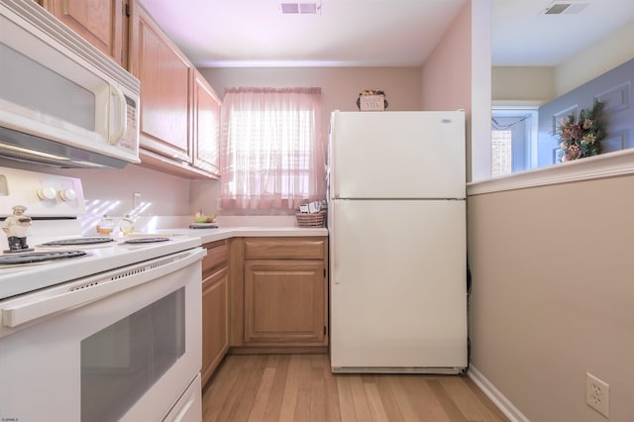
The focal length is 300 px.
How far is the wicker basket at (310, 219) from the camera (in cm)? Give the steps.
Opposite edges: (296, 221), (326, 218)
Actual size ≈ 25.4 cm
Apparent size = sqrt((326 - 296)^2 + (221 - 218)^2) = 30 px
Depth = focal length * actual size / apparent size = 300 * 25.4 / 30 = 254.0 cm
